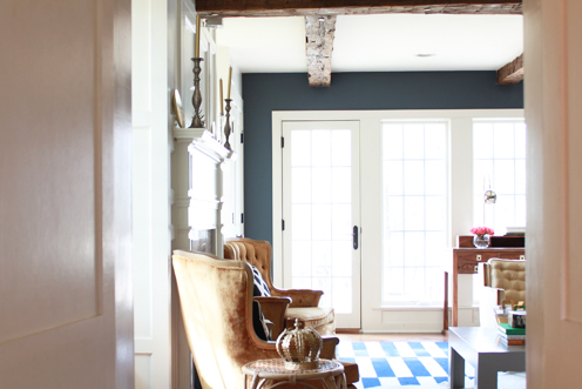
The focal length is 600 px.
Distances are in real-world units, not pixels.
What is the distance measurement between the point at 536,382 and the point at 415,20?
367 cm

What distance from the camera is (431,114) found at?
6.13 m

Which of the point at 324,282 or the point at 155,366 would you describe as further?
the point at 324,282

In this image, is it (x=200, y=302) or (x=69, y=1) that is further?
(x=200, y=302)

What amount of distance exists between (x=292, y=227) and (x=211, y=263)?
3564 mm

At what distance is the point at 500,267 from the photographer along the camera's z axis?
4.49m

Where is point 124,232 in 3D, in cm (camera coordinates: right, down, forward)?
(-37, 8, 132)

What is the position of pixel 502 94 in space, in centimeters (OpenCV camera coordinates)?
(211, -99, 617)

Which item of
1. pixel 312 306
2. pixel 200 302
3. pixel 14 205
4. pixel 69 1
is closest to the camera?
pixel 14 205

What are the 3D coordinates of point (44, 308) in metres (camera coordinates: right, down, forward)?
(-0.42, 0.19, 1.00)

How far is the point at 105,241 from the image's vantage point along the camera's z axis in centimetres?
121

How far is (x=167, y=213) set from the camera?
292cm

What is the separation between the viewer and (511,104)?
6.16 metres

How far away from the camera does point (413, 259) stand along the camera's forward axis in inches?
242

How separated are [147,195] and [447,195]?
157 inches

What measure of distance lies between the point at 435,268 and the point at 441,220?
49cm

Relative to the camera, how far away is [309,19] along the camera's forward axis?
407 cm

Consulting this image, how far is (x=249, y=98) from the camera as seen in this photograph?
6111 millimetres

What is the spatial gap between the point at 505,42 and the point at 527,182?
4158 mm

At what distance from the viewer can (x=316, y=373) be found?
2.30 meters

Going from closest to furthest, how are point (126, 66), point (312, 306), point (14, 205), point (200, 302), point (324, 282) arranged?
point (14, 205), point (126, 66), point (200, 302), point (312, 306), point (324, 282)

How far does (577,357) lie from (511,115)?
211 inches

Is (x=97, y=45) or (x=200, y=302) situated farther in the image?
(x=200, y=302)
